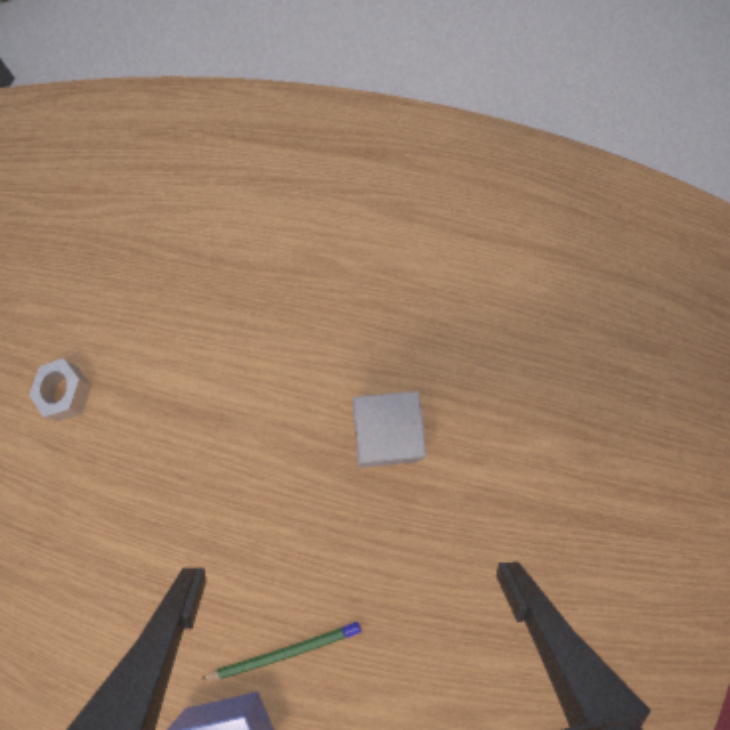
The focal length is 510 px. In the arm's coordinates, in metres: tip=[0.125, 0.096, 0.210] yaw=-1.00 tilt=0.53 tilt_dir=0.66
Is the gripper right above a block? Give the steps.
Block: pixel (389, 429)
Going straight down, the gripper lands at: (351, 539)
Error right in the image ≈ 0.023 m
Error up in the image ≈ 0.065 m
Image right, in the arm's axes = (cos(yaw), sin(yaw)) = (cos(-1.00), sin(-1.00)) = (0.540, -0.841)
Image up, in the arm's axes = (-sin(yaw), cos(yaw)) = (0.841, 0.540)
Move = error right × image right + error up × image up = 0.023 × (0.540, -0.841) + 0.065 × (0.841, 0.540) = (0.067, 0.016) m
Goal = tip + move = (0.125, 0.096) + (0.067, 0.016) = (0.192, 0.112) m
Distance to move = √(0.067² + 0.016²) = 0.069 m
Lined up (within 0.02 m)? 0.069 ≥ 0.02, so no
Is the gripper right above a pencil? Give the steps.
Pencil: pixel (286, 653)
Going straight down, the gripper lands at: (351, 539)
Error right in the image ≈ -0.042 m
Error up in the image ≈ -0.075 m
Image right, in the arm's axes = (cos(yaw), sin(yaw)) = (cos(-1.00), sin(-1.00)) = (0.540, -0.841)
Image up, in the arm's axes = (-sin(yaw), cos(yaw)) = (0.841, 0.540)
Move = error right × image right + error up × image up = -0.042 × (0.540, -0.841) + (-0.075) × (0.841, 0.540) = (-0.086, -0.005) m
Goal = tip + move = (0.125, 0.096) + (-0.086, -0.005) = (0.039, 0.091) m
Distance to move = √((-0.086)² + (-0.005)²) = 0.086 m
Lined up (within 0.02 m)? 0.086 ≥ 0.02, so no
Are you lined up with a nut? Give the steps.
Nut: pixel (48, 389)
Going straight down, the gripper lands at: (351, 539)
Error right in the image ≈ -0.221 m
Error up in the image ≈ 0.102 m
Image right, in the arm's axes = (cos(yaw), sin(yaw)) = (cos(-1.00), sin(-1.00)) = (0.540, -0.841)
Image up, in the arm's axes = (-sin(yaw), cos(yaw)) = (0.841, 0.540)
Move = error right × image right + error up × image up = -0.221 × (0.540, -0.841) + 0.102 × (0.841, 0.540) = (-0.034, 0.241) m
Goal = tip + move = (0.125, 0.096) + (-0.034, 0.241) = (0.091, 0.337) m
Distance to move = √((-0.034)² + 0.241²) = 0.243 m
Lined up (within 0.02 m)? 0.243 ≥ 0.02, so no
